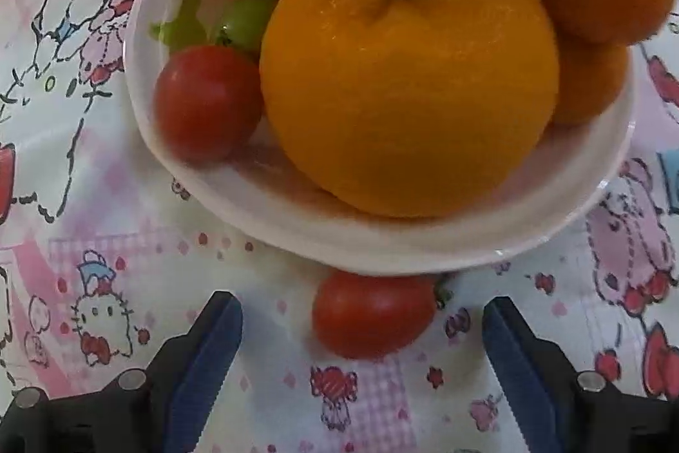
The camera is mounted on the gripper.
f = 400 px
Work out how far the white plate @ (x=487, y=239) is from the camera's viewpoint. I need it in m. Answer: Around 0.10 meters.
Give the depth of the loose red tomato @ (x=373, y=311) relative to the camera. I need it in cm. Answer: Around 10 centimeters.
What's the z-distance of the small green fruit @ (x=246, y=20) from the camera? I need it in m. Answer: Around 0.12 meters.
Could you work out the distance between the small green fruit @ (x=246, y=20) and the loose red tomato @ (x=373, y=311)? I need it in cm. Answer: Around 10 centimeters.
